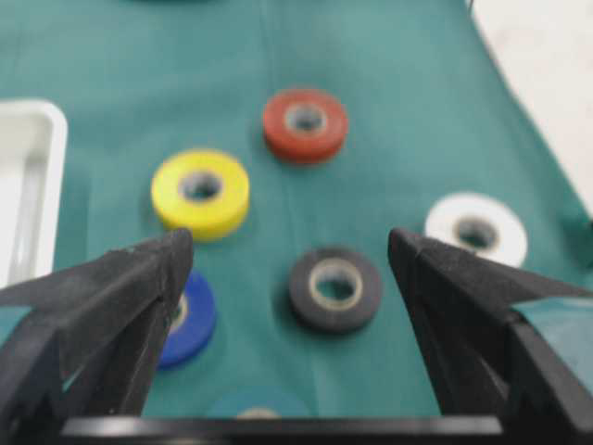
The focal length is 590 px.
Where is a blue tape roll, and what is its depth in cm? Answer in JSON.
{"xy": [190, 337], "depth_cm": 38.4}
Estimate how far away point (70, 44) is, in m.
0.582
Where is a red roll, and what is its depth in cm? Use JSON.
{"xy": [306, 120], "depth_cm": 52.0}
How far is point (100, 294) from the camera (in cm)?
10.6
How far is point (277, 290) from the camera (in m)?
0.429
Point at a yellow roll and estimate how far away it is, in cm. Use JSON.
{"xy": [200, 185], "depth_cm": 47.7}
